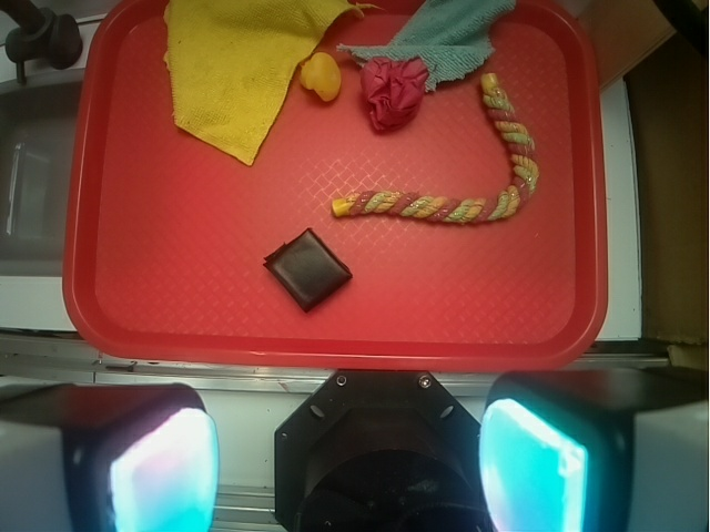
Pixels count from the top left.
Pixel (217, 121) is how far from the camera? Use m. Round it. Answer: Its depth is about 0.28 m.
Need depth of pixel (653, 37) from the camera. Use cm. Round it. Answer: It's roughly 21 cm from the lens.
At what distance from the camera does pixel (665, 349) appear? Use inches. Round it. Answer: The depth is 11 in.
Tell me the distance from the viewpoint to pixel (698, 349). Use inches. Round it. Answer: Maybe 9 in.
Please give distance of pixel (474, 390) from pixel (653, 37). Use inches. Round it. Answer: About 11 in apart.
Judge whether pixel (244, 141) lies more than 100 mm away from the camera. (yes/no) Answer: yes
